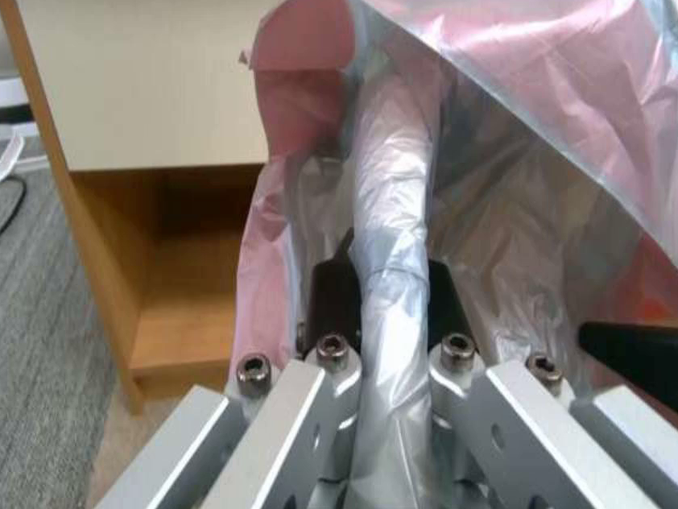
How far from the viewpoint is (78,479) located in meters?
0.454

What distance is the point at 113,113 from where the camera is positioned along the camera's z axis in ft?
1.038

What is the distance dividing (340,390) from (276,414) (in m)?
0.019

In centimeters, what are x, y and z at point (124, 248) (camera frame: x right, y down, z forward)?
(-25.6, -0.6, 46.5)

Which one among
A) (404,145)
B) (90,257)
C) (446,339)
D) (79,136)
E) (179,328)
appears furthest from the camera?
(179,328)

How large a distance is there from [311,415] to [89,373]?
1.895ft

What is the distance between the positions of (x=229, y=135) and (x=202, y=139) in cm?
2.3

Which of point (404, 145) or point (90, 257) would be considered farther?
point (90, 257)

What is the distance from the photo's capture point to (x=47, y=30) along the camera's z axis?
0.908 ft

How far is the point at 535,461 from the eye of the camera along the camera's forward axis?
2.81 inches

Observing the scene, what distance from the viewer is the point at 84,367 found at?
0.542 metres

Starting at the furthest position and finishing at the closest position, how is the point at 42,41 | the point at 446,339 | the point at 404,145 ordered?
the point at 42,41, the point at 404,145, the point at 446,339

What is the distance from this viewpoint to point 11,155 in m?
0.782

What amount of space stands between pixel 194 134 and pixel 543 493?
1.093 ft

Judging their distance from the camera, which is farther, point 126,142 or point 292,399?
point 126,142

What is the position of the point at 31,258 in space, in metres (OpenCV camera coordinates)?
(-0.523, 0.005, 0.657)

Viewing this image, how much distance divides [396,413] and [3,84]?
1.066 meters

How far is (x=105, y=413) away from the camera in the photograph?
0.504 meters

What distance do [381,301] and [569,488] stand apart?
0.051 m

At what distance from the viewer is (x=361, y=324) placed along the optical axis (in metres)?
0.106

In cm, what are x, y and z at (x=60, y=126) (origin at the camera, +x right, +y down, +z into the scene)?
(-22.6, -7.8, 31.3)

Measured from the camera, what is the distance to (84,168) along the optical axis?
33.6 cm

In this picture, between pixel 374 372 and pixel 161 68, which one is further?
pixel 161 68
